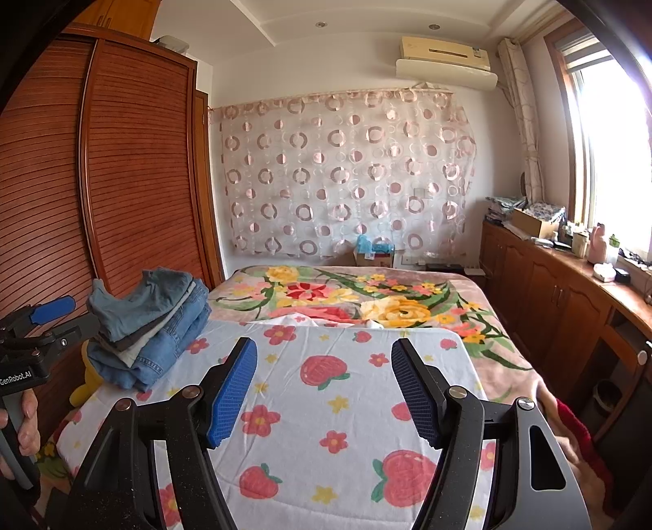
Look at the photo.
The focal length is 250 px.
Is the pants at pixel (x=168, y=340) or the wardrobe at pixel (x=134, y=162) the nearer one? Tell me briefly. The pants are nearer.
What's the depth of point (x=401, y=208) in this frame? Tell me briefly. It's about 196.0 cm away.
Tell me by how much point (x=263, y=239) is farther from the camera than point (x=300, y=379). Tell me briefly. Around 189.5 cm, I think.
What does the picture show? A bedroom seen from behind a black gripper with blue pads, with a flower-patterned bed, a pile of clothes, a wooden wardrobe and a window on the right.
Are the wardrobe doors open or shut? Shut
